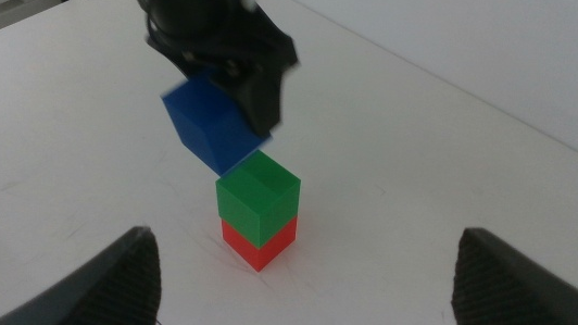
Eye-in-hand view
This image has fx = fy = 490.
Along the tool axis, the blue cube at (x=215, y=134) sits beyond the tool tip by 20.5 cm.
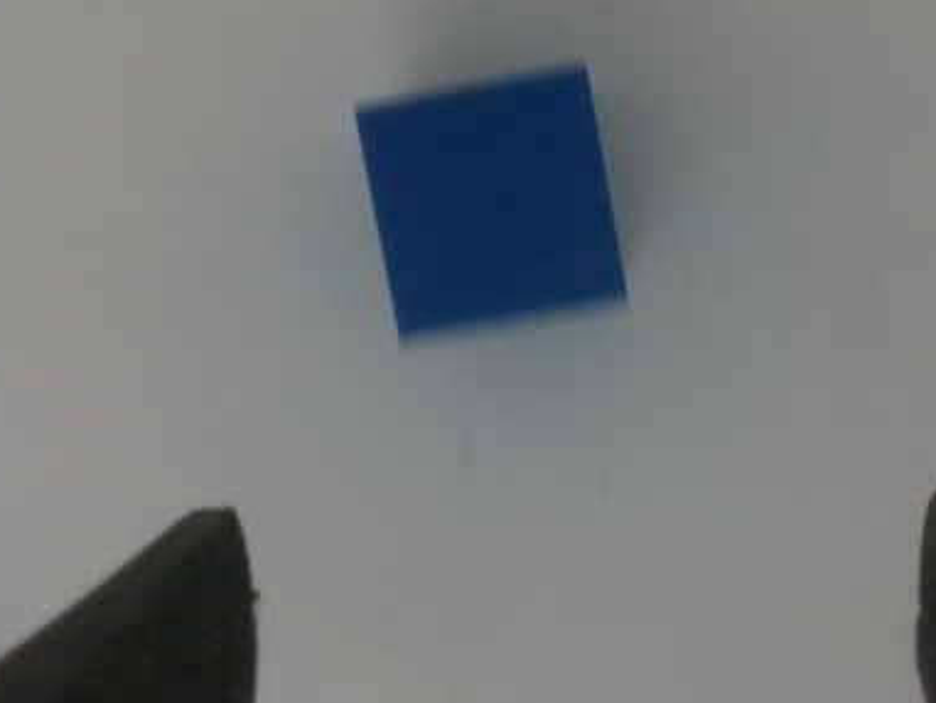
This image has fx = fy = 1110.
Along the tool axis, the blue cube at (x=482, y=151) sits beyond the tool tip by 12.9 cm.
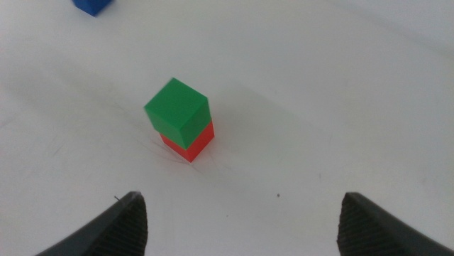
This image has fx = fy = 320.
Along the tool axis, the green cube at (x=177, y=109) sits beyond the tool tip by 23.4 cm.
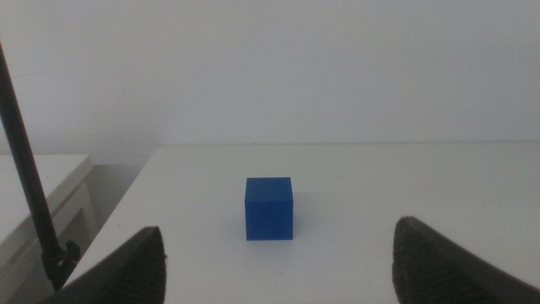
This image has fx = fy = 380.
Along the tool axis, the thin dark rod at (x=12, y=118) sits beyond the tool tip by 28.5 cm.
